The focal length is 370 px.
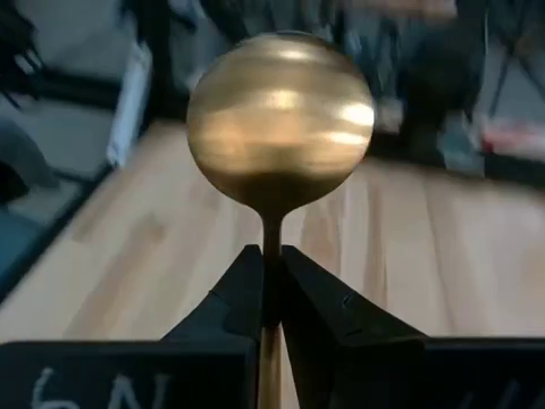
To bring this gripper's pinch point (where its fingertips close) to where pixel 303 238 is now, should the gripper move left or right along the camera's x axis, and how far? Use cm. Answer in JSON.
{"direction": "right", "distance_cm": 3.0}

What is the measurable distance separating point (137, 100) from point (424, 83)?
1.159 feet

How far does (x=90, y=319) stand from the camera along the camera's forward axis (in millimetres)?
288

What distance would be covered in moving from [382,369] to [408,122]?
1.610 feet

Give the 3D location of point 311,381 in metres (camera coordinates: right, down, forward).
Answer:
(0.007, 0.034, 0.073)

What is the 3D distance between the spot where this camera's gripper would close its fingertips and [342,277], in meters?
0.26

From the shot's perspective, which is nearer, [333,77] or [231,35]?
[333,77]

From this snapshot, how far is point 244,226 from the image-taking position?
1.275ft

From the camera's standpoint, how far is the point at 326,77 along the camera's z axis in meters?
0.09

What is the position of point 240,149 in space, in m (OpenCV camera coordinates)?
(-0.007, -0.012, 0.082)

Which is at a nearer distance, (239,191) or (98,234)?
(239,191)

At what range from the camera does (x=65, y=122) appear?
498 mm

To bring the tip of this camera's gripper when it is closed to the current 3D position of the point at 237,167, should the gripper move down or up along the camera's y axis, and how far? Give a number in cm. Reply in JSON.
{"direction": "up", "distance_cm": 2.6}

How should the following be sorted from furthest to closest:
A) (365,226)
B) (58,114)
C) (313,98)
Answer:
(58,114) → (365,226) → (313,98)

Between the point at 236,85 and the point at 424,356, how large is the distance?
6.6 centimetres

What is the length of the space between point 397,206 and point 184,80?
0.33 m

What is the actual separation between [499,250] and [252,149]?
410mm

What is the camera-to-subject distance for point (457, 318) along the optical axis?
336mm

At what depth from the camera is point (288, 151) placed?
8.2cm

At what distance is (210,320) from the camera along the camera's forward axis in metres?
0.06

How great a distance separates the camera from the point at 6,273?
0.31 m

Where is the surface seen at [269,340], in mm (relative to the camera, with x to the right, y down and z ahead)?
(-1, 32, 88)

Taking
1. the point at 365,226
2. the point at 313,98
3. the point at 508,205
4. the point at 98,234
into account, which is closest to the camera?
the point at 313,98

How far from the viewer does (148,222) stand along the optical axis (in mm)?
376

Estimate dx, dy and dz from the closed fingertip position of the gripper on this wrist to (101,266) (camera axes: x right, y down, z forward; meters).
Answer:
(-0.159, 0.039, 0.218)

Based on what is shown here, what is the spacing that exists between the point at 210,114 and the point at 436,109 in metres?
0.45
